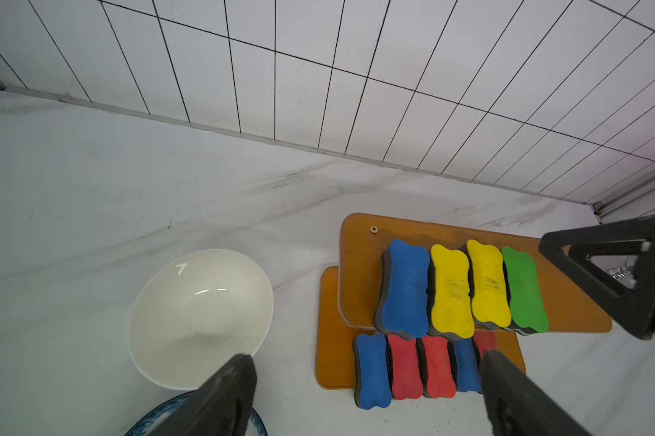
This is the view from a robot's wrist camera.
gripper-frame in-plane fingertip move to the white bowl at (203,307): 17.3 centimetres left and 12.3 centimetres down.
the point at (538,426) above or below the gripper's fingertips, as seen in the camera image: Below.
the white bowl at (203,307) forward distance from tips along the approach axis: 14.8 centimetres.
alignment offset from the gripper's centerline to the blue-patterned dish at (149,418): 16.5 centimetres left and 13.5 centimetres down.
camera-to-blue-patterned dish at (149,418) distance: 20.1 centimetres.
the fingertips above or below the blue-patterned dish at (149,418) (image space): Above.
